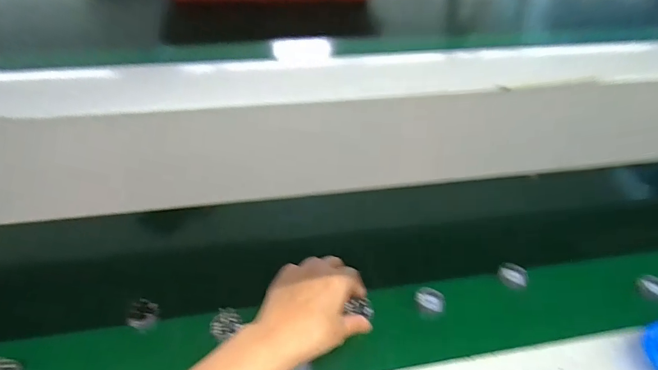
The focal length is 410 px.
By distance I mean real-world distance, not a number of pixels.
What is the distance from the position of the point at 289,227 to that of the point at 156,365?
61.4cm

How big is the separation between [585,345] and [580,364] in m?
0.020

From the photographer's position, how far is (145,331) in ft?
1.368

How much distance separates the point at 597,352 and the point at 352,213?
2.152 feet

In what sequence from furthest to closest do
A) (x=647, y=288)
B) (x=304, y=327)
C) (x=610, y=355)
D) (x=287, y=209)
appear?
(x=287, y=209) → (x=647, y=288) → (x=610, y=355) → (x=304, y=327)

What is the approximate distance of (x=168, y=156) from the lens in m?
0.868

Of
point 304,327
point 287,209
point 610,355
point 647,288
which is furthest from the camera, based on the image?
point 287,209

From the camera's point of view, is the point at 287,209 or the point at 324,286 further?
the point at 287,209

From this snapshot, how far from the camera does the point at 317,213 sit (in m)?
1.023

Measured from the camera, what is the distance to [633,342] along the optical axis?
0.401m

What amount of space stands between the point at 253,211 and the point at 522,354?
0.698 meters

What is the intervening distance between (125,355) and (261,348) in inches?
6.57

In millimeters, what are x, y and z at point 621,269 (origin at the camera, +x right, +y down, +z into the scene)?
(347, 100, 486)

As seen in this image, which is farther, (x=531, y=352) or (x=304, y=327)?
(x=531, y=352)

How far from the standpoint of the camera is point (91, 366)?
0.401m

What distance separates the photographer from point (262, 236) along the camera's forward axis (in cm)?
100.5

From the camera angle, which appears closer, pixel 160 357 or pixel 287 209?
pixel 160 357

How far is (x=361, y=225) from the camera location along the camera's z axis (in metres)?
1.020

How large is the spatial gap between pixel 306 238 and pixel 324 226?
0.055 m

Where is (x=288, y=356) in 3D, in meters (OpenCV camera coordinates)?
(-0.033, 0.139, 0.332)

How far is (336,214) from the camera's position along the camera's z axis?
3.354ft

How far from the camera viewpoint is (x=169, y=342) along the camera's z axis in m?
0.423

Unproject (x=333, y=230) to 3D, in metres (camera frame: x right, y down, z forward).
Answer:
(0.012, 0.113, 1.026)
